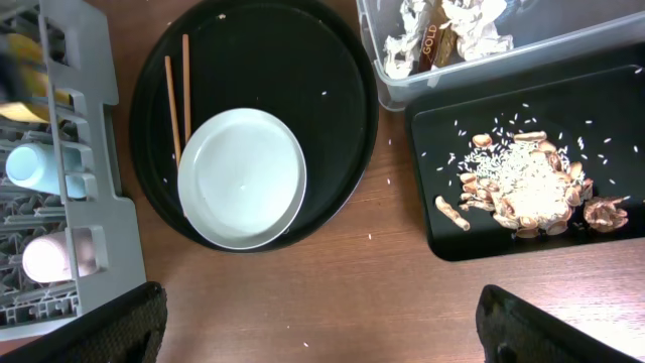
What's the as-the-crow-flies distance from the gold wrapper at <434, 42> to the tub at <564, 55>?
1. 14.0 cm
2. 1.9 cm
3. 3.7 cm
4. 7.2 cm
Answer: 1. 14.0 cm
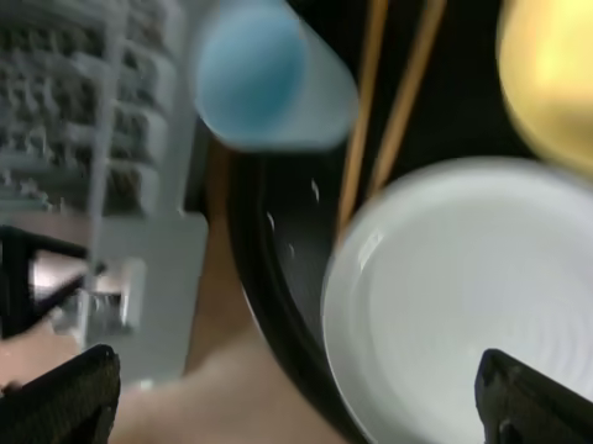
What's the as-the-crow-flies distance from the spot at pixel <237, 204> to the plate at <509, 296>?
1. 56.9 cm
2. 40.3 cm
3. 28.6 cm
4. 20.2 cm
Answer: 4. 20.2 cm
